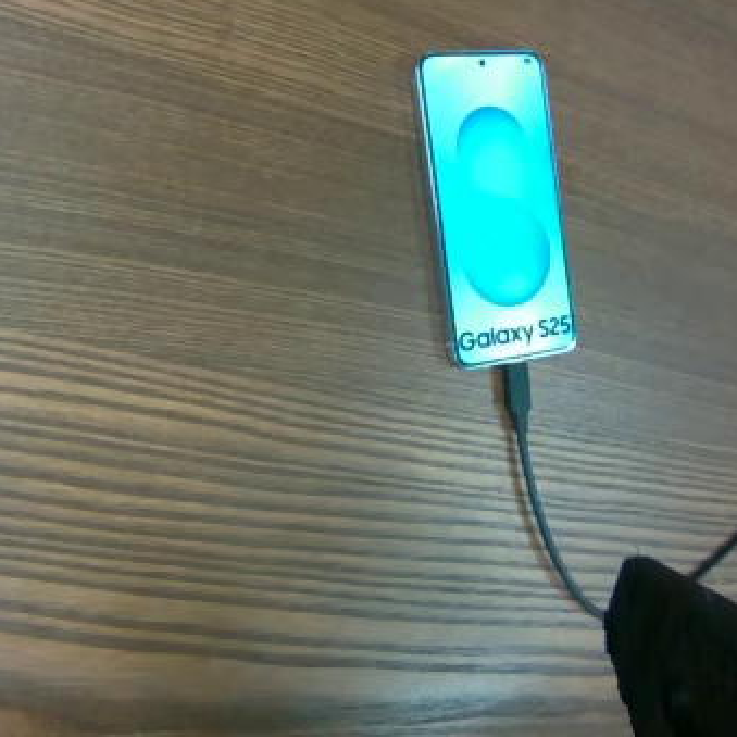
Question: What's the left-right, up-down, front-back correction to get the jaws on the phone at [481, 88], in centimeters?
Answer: 9.7 cm to the right / 3.7 cm up / 27.8 cm forward.

